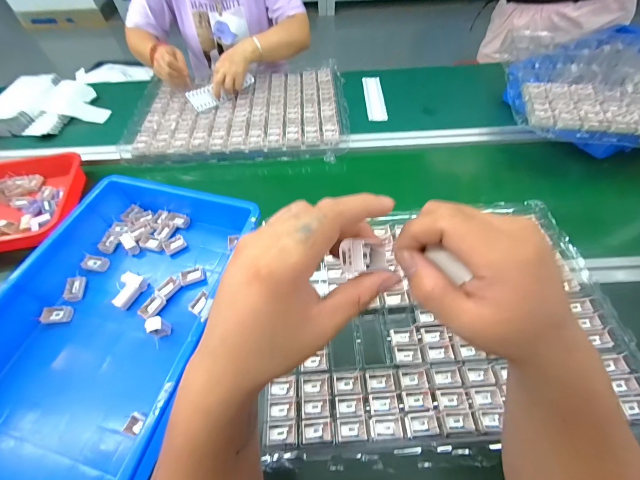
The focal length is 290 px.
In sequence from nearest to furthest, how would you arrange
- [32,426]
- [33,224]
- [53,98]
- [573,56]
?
[32,426], [33,224], [573,56], [53,98]

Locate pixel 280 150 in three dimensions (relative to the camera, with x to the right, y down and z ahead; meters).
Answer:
(-0.086, -0.195, 0.631)

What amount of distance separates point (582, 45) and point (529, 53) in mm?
135

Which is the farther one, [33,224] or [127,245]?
[33,224]

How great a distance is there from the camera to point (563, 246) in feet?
1.51

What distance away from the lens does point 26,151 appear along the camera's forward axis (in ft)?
2.29

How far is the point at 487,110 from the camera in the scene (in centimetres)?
66.5

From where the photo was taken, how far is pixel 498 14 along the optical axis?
33.93 inches

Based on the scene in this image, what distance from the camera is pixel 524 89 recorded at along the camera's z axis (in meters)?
0.58

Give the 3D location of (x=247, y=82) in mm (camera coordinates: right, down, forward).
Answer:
(-184, -401, 736)

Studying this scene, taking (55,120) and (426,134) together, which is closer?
(426,134)

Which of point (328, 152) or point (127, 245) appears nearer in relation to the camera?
point (127, 245)

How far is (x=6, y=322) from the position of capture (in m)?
0.39

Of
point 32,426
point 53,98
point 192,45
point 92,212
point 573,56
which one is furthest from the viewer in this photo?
point 192,45

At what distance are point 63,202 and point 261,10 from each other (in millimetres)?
678

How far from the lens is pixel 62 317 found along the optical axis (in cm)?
42.8

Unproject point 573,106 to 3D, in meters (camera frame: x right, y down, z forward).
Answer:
(0.481, -0.253, 0.551)

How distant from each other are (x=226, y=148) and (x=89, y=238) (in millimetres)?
304

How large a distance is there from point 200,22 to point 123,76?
0.49 meters

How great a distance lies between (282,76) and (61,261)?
658 mm

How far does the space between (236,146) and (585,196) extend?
81.3 centimetres

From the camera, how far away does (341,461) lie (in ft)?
1.07

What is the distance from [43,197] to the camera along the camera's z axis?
0.58 meters
